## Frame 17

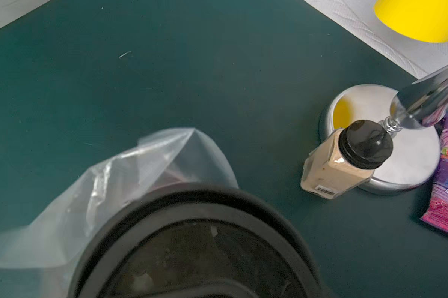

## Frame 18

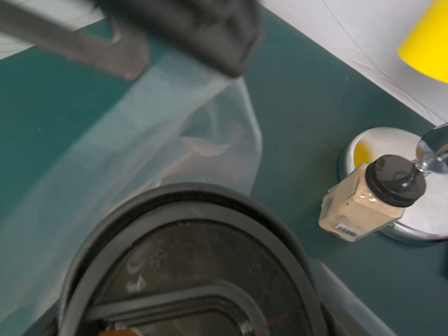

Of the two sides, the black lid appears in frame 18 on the right.
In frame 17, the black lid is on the right.
